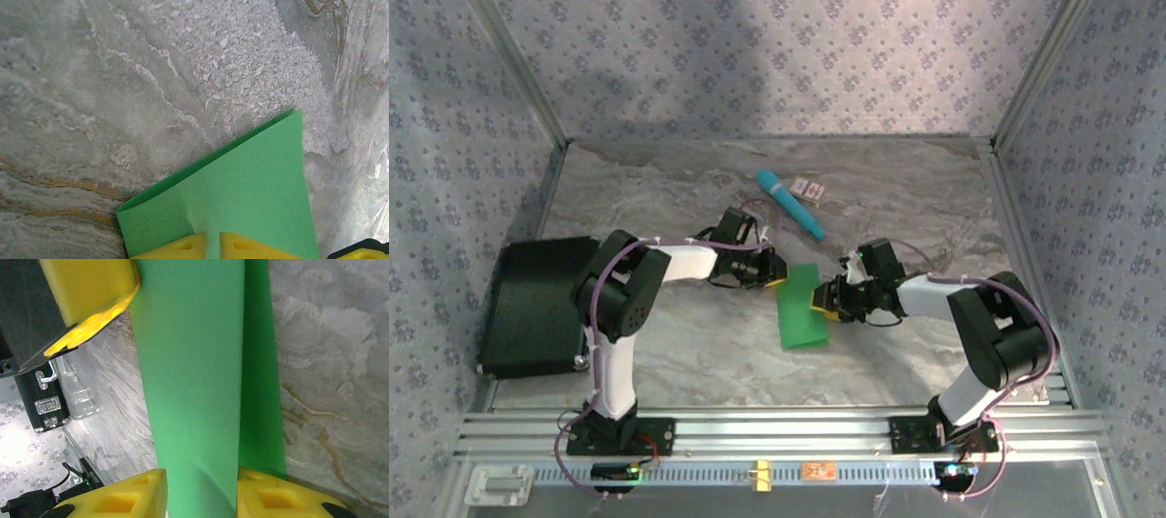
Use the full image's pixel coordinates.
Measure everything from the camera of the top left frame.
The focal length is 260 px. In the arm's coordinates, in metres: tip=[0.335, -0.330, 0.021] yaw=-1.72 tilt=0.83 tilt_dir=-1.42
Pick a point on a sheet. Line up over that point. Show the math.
Sheet: pixel (251, 182)
Where the gripper would land: (200, 241)
Error right in the picture ~ 0.028 m
Error up in the picture ~ 0.016 m
Picture right, in the arm's axes = (cos(yaw), sin(yaw)) = (cos(-1.72), sin(-1.72)) = (-0.149, -0.989)
Picture up, in the arm's axes = (-sin(yaw), cos(yaw)) = (0.989, -0.149)
Move = error right * picture right + error up * picture up = 0.028 * (-0.149, -0.989) + 0.016 * (0.989, -0.149) = (0.012, -0.030) m
New position = tip + move = (0.335, -0.330) + (0.012, -0.030) = (0.347, -0.360) m
Distance to move = sqrt(0.012**2 + (-0.030)**2) = 0.032 m
Lined up to begin with (within 0.02 m)? 0.032 >= 0.02, so no
